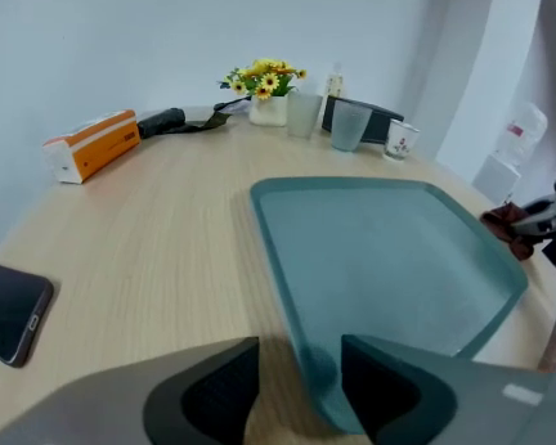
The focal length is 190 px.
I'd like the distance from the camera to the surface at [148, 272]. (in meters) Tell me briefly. In this image, the depth of the surface at [148, 272] is roughly 0.136 m.
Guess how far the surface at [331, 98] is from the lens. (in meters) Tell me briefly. The estimated depth of the surface at [331, 98] from the camera is 0.493 m.
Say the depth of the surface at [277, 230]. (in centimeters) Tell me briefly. From the viewpoint of this photo, the surface at [277, 230] is 18.0 cm away.
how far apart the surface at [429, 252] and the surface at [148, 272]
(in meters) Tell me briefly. The surface at [148, 272] lies at a distance from the surface at [429, 252] of about 0.269 m.
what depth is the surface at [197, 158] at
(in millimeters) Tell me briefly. The surface at [197, 158] appears at a camera distance of 301 mm.
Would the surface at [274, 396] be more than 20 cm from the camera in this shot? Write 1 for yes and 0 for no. 0
